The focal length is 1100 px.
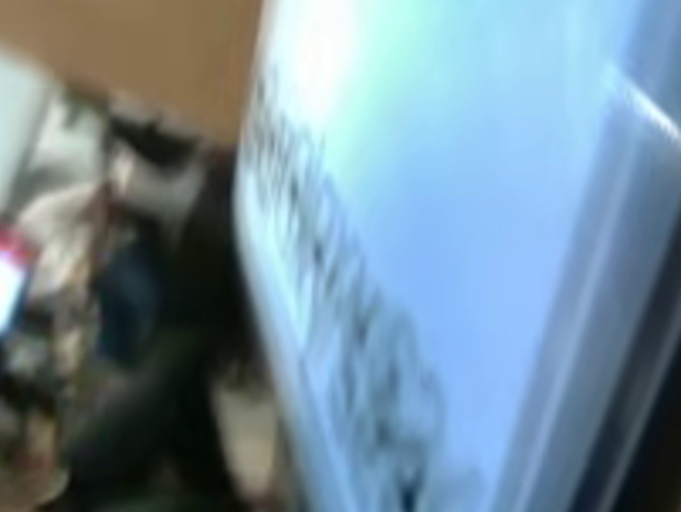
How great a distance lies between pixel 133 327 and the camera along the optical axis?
340.1 cm

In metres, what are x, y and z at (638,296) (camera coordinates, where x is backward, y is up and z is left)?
(-0.046, -0.002, -0.012)

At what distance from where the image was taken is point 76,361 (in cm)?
251.4

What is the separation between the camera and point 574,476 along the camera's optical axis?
4.8cm

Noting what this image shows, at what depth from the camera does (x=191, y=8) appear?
2.731 ft

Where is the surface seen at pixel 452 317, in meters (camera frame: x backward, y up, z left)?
(-0.059, -0.003, -0.006)

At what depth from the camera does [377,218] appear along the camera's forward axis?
0.238ft

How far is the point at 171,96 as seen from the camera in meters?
0.841

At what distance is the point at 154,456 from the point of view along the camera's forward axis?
199.6 cm

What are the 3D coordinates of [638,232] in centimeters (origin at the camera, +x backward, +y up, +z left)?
(-4.5, 0.1, -1.2)

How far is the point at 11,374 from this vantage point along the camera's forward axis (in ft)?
7.565

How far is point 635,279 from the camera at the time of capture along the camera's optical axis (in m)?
0.046
